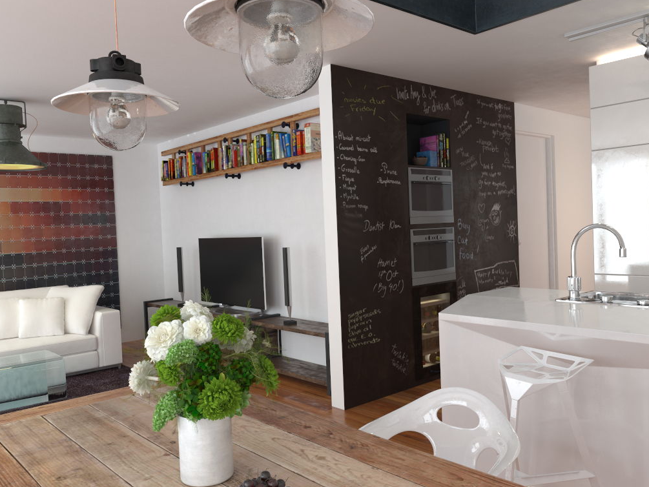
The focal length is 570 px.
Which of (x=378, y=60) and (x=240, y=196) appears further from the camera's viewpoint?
(x=240, y=196)

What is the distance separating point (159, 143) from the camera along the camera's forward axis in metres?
7.41

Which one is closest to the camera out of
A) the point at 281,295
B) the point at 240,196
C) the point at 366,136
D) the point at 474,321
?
the point at 474,321

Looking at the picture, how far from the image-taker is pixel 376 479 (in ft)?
4.51

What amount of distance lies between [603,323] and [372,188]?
222 centimetres

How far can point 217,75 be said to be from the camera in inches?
169

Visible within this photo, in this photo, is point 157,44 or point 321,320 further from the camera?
point 321,320

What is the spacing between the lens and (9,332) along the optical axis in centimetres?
537

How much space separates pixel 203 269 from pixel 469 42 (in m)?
3.82

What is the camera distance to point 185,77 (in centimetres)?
432

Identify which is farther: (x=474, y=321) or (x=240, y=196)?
(x=240, y=196)

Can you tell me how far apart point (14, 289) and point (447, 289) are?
471 cm

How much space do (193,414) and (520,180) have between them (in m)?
5.32

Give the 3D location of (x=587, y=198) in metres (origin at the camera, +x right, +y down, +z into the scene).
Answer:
(3.12, -0.53, 6.80)

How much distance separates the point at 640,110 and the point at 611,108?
0.20 meters

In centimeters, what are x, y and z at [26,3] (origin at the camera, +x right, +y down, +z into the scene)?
(-147, -118, 284)

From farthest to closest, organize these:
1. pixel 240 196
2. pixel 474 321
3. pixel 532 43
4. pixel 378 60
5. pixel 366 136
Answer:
1. pixel 240 196
2. pixel 366 136
3. pixel 378 60
4. pixel 532 43
5. pixel 474 321

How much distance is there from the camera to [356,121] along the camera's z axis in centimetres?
426

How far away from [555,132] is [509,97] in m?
1.12

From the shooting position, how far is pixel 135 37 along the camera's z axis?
134 inches

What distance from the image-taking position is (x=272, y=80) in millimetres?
1088

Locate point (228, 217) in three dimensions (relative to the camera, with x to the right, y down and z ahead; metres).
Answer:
(-1.04, -0.28, 6.25)

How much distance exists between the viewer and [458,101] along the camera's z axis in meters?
5.10
